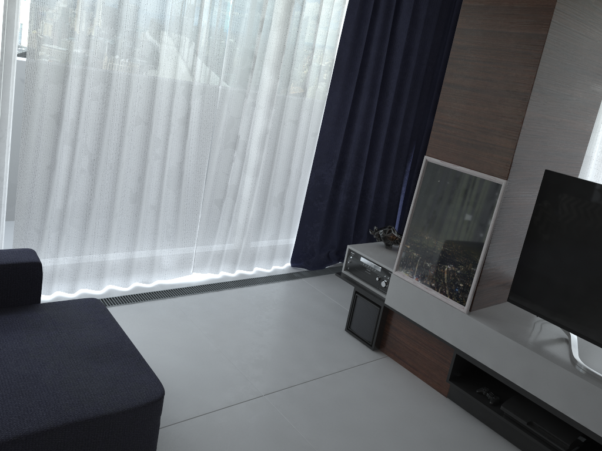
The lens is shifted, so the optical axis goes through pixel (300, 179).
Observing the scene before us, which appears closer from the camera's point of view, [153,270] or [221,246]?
[153,270]

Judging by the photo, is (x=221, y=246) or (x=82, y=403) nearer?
(x=82, y=403)

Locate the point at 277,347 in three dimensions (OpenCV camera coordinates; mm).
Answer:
(-134, 952, 2928)

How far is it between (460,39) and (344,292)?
2011mm

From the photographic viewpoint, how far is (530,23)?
2427mm

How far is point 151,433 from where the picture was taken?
1913 millimetres

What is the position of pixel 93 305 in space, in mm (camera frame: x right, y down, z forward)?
(-970, 591, 2423)

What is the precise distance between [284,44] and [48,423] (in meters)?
2.57

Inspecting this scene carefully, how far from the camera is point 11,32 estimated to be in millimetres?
2630

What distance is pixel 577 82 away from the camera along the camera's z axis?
2.67 metres

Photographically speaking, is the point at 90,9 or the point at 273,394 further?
the point at 90,9

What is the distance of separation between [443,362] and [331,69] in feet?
7.01

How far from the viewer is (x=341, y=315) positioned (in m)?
3.48

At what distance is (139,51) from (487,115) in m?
1.94

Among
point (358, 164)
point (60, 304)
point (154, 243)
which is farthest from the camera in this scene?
point (358, 164)

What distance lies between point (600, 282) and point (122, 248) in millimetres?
2603

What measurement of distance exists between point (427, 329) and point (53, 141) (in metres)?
2.22

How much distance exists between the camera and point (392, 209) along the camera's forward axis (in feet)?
15.5

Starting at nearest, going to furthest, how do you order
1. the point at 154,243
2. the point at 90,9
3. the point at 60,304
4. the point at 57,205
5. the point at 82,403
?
1. the point at 82,403
2. the point at 60,304
3. the point at 90,9
4. the point at 57,205
5. the point at 154,243

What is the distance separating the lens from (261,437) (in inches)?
87.1

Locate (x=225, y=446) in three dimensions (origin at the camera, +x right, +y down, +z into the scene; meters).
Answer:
(-0.31, 1.09, 2.12)

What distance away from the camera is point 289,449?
217 centimetres

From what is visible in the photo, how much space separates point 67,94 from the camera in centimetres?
279
